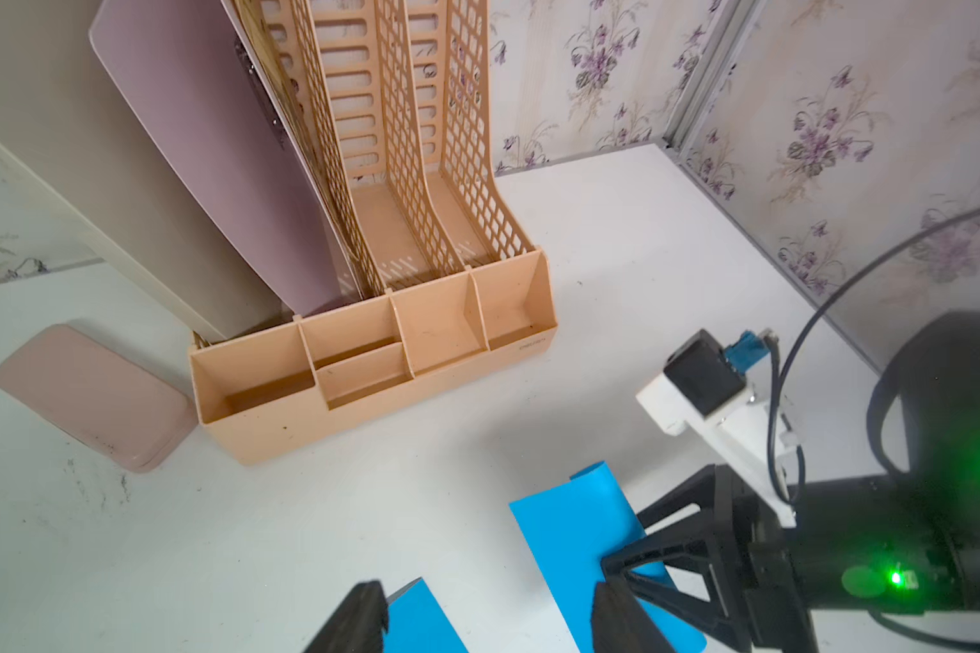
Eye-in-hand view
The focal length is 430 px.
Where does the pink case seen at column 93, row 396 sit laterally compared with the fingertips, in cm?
34.6 cm left
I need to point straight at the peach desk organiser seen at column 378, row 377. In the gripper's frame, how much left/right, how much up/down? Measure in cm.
10.8 cm left, then 11.4 cm down
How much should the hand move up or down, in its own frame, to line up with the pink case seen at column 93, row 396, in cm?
10.9 cm down
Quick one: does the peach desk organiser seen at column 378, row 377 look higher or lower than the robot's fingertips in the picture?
higher
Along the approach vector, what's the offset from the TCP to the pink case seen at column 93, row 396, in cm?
about 25.6 cm
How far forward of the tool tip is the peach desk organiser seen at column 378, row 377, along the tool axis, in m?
about 0.295 m
